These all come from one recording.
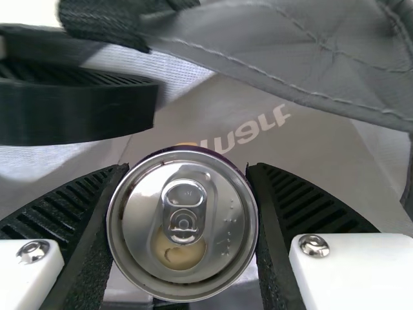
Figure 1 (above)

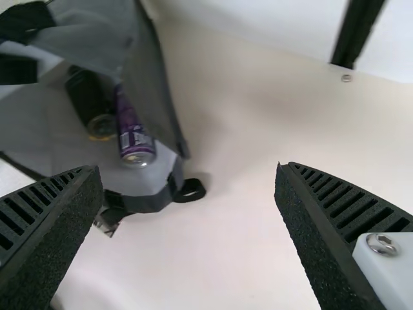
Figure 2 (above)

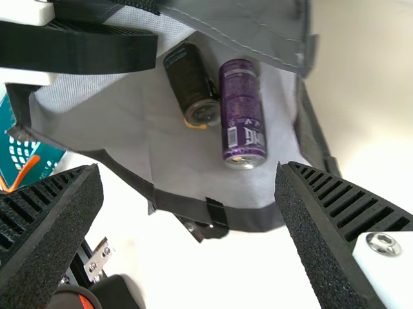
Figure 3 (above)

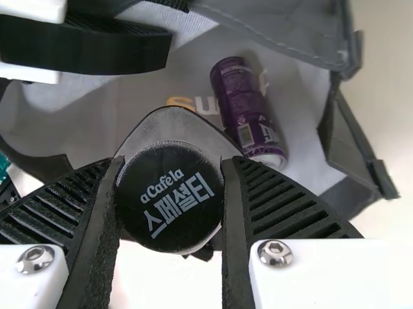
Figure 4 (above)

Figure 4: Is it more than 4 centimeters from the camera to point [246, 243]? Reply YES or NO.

YES

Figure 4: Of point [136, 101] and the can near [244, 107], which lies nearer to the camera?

the can near [244, 107]

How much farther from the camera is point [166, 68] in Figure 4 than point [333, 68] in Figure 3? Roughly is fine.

8 centimeters

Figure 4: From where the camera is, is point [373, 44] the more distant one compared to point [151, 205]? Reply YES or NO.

YES

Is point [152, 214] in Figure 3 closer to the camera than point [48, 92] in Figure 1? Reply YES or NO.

NO

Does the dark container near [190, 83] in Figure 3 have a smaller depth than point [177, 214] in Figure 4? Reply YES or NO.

NO

